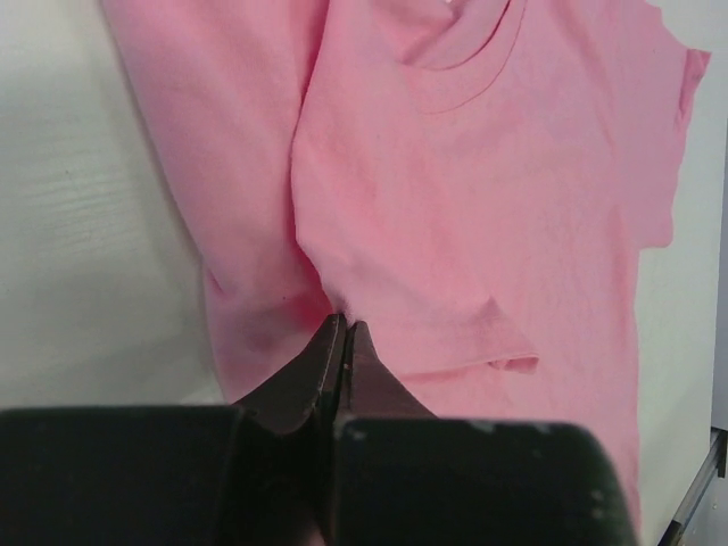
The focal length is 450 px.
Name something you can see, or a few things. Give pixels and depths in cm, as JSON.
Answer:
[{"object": "shirt", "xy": [478, 205], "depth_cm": 23.9}]

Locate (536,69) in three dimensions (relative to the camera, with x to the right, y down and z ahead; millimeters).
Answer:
(102, -121, 258)

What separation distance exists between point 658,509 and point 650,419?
15.3cm

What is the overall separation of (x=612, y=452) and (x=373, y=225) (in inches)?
14.54

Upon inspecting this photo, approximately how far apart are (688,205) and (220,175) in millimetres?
516

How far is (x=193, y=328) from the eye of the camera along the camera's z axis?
0.490 ft

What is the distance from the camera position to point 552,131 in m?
0.277

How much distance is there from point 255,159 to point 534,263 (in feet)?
0.652

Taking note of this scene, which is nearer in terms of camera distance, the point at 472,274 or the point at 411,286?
the point at 411,286

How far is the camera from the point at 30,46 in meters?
0.114

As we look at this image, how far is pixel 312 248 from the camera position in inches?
6.46

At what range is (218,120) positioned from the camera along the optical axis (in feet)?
0.461

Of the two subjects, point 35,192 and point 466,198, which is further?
point 466,198

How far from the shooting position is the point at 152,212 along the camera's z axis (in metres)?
0.137

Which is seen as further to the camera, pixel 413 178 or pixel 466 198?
pixel 466 198

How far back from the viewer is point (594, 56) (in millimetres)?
299

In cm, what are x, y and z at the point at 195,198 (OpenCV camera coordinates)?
(-5.3, -2.5, 14.2)

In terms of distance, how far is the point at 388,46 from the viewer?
18.4cm
